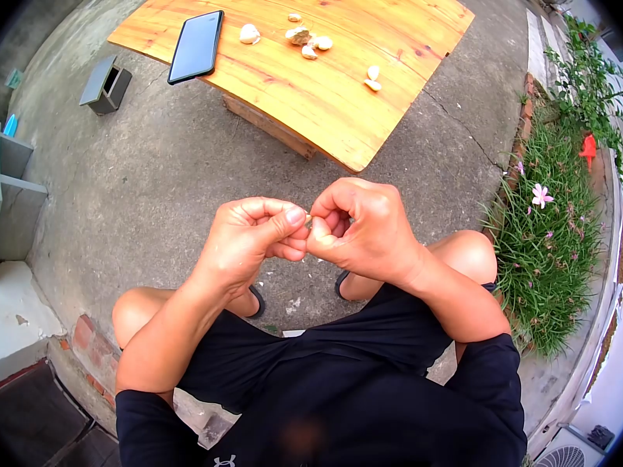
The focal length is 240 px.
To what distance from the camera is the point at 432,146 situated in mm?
837

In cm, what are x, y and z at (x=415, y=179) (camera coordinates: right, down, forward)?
(39.1, -20.4, 82.4)

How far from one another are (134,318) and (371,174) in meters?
0.803

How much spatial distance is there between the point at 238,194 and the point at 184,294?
0.602 m

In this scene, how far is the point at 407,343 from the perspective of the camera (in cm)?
40.6

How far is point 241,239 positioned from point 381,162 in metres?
0.729

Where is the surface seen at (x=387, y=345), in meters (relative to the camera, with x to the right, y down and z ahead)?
(0.149, 0.218, 0.415)

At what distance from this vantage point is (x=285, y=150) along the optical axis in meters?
0.790

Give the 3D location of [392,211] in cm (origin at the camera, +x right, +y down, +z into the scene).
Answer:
(7.2, -1.9, 20.4)

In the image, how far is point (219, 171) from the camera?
0.774 meters

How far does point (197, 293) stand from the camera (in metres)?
0.220

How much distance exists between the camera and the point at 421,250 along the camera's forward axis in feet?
0.793

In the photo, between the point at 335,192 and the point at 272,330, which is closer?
the point at 335,192

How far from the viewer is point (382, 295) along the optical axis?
499 millimetres

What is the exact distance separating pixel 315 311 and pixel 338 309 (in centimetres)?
8.2

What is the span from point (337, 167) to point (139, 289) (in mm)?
688

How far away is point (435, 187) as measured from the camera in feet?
2.717

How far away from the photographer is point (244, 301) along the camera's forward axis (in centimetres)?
65.7

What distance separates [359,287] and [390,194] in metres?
0.499
